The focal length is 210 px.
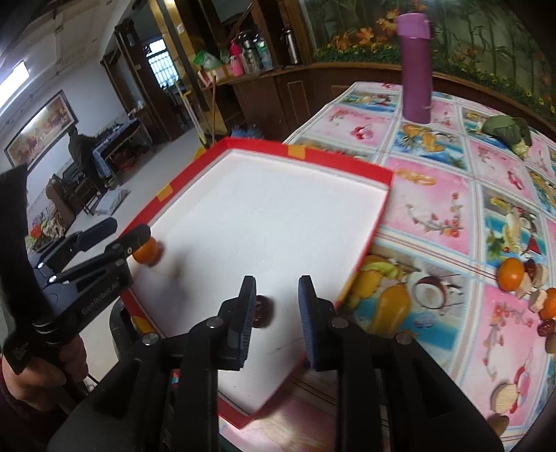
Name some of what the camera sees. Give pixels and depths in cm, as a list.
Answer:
- dark date (262, 310): 15.6 cm
- flowered table (452, 209): 17.1 cm

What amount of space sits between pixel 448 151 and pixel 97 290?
16.32 inches

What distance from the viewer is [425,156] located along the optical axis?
231 mm

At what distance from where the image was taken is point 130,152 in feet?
10.078

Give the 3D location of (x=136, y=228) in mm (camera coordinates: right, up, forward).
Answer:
(-114, 1, 148)

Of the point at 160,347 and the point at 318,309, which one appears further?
the point at 318,309

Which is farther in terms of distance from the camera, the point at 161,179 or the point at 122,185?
the point at 122,185

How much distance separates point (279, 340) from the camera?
0.141 metres

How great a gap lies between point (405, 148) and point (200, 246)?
0.301 meters

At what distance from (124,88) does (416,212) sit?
4947mm

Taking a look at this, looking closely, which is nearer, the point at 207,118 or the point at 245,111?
the point at 245,111

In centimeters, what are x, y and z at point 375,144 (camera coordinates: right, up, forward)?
(14.8, 12.5, 27.3)

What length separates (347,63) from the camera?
0.898 meters

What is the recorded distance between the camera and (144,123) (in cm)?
288.9

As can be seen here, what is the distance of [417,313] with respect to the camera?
12.7cm

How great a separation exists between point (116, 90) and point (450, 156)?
5044mm

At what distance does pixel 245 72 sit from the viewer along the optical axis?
4.281 ft

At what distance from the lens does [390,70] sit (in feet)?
2.541
